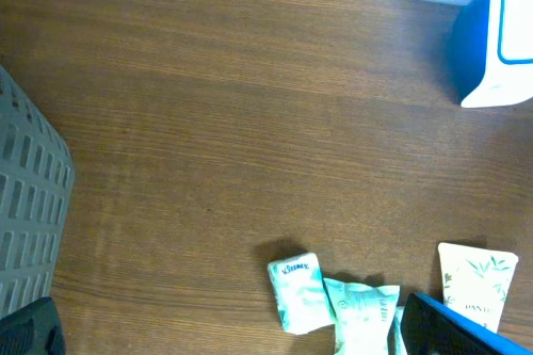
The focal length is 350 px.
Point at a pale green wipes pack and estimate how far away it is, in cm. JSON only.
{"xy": [304, 310], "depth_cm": 35.6}
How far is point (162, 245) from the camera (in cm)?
38.8
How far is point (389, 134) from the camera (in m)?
0.424
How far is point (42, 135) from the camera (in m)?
0.287
